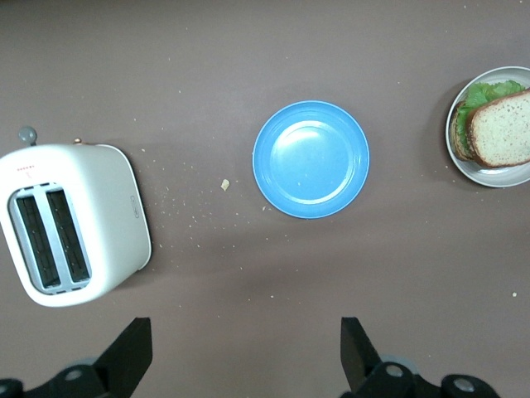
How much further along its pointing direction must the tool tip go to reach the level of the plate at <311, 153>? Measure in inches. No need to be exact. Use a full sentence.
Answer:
Moving straight along its axis, the tool tip reaches the level of the plate at <311, 153> after 16 in.
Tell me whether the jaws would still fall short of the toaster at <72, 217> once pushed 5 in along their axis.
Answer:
yep
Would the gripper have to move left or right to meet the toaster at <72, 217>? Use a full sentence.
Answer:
In the photo, the toaster at <72, 217> is found to the left of the gripper.
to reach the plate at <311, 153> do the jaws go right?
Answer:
yep
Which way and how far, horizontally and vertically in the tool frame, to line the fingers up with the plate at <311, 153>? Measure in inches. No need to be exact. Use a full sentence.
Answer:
The alignment correction needed for the plate at <311, 153> in the tool frame is 3 in to the right and 4 in up.
